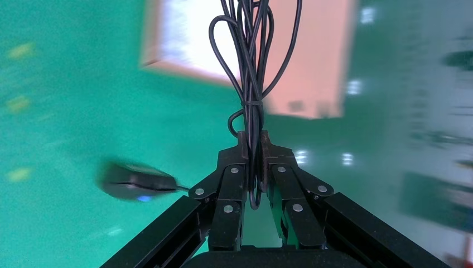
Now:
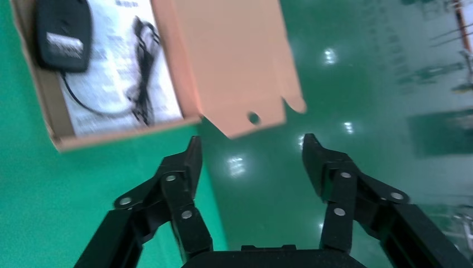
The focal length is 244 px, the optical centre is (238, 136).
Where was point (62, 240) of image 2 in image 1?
[122, 101]
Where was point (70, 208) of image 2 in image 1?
[134, 80]
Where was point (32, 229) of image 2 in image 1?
[106, 82]
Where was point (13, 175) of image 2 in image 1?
[106, 34]
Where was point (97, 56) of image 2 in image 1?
out of view
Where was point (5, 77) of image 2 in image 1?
out of view
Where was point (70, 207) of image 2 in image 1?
[134, 80]
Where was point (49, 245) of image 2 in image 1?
[113, 100]
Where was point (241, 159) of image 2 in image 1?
hidden
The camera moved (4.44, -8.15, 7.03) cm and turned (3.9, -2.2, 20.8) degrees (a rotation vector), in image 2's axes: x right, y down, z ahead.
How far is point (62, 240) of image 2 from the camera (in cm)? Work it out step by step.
In image 1: (122, 101)
Lens distortion: small
Corrected for the turn = (122, 101) rotated by (-3.9, 2.2, -20.8) degrees = (131, 159)
Disparity in y = 159 - 240 = -81 px
Pixels from centre = 159 - 136 = 23 px
Depth = (focal length * move down - pixels from centre * move ahead) / disparity = (244 * (-8.15) - 23 * 7.03) / (-81) = (-1988.6 - 161.69) / (-81) = -2150.29 / (-81) = 26.5 cm
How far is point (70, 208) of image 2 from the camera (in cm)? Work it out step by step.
In image 1: (134, 80)
Lens distortion: small
Corrected for the turn = (134, 80) rotated by (-3.9, 2.2, -20.8) degrees = (136, 135)
Disparity in y = 135 - 208 = -73 px
Pixels from centre = 135 - 136 = -1 px
Depth = (focal length * move down - pixels from centre * move ahead) / disparity = (244 * (-8.15) - (-1) * 7.03) / (-73) = (-1988.6 - (-7.03)) / (-73) = -1981.57 / (-73) = 27.1 cm
